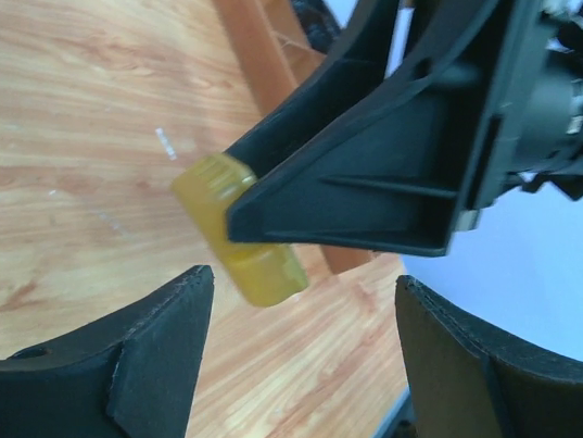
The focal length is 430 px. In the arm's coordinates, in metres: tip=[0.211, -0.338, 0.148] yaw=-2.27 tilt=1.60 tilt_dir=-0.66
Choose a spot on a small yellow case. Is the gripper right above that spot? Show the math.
Small yellow case: at (268, 274)
Where the gripper would land: (264, 300)
Gap right in the image ~ -0.004 m
Gap up in the image ~ 0.007 m
Image right, in the arm's axes = (cos(yaw), sin(yaw)) = (cos(-2.27), sin(-2.27)) = (-0.644, -0.765)
Image up, in the arm's axes = (-sin(yaw), cos(yaw)) = (0.765, -0.644)
Move = gap right * image right + gap up * image up = -0.004 * (-0.644, -0.765) + 0.007 * (0.765, -0.644) = (0.008, -0.001) m
Goal = tip + move = (0.211, -0.338) + (0.008, -0.001) = (0.219, -0.339) m
Distance to move = sqrt(0.008**2 + (-0.001)**2) = 0.008 m
Lined up (within 0.02 m)? 0.008 < 0.02, so yes
